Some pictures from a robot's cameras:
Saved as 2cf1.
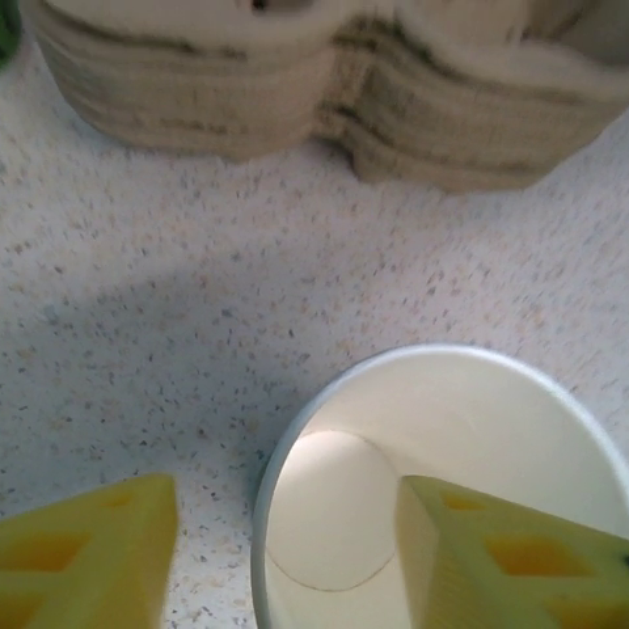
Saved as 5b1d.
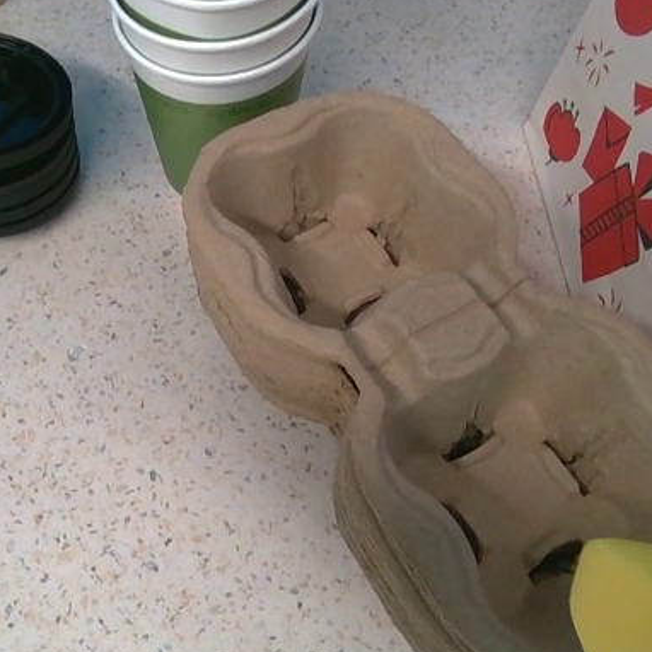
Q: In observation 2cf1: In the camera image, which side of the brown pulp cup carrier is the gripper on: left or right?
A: left
